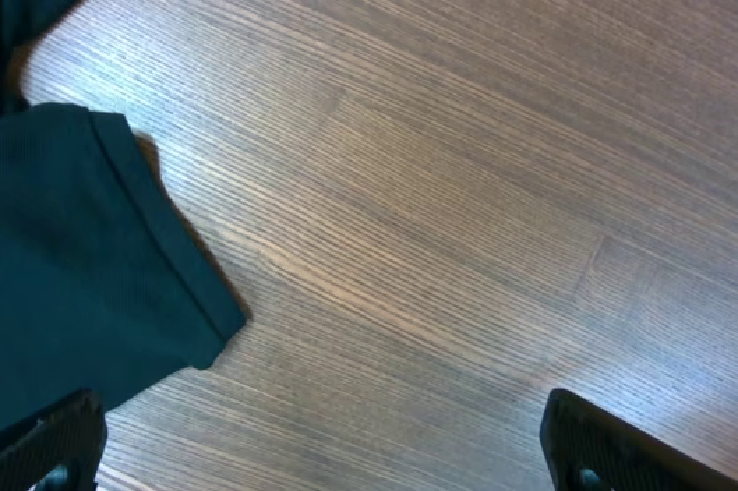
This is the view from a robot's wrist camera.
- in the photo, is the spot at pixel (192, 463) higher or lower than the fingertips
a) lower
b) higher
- a) lower
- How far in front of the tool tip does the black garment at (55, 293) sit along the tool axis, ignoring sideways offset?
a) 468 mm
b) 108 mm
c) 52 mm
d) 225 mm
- b) 108 mm
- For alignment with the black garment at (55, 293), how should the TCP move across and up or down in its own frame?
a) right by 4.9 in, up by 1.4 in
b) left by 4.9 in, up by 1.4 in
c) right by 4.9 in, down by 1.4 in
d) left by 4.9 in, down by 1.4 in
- d) left by 4.9 in, down by 1.4 in
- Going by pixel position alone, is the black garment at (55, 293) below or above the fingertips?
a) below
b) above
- b) above
